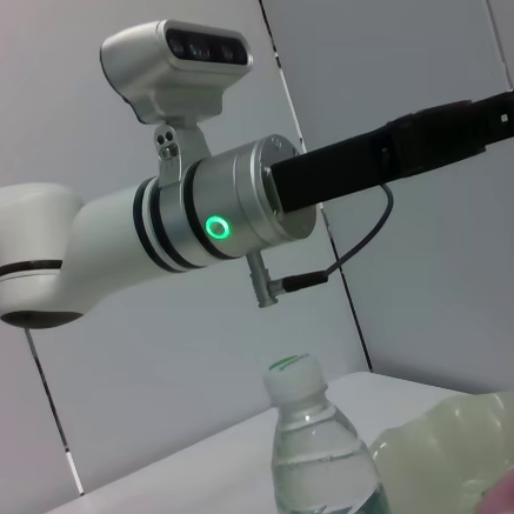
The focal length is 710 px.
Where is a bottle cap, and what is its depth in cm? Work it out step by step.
Pixel: (294, 379)
Edge pixels: (266, 388), (320, 369)
Span in the image = sqrt((320 - 266)^2 + (388 - 369)^2) = 57 px
Physical span: about 3.1 cm
Distance = focal length * physical span / span in the image = 710 * 3.1 / 57 = 38.6 cm
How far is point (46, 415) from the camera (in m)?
0.835
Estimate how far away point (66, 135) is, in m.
0.853
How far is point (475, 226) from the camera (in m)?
0.696
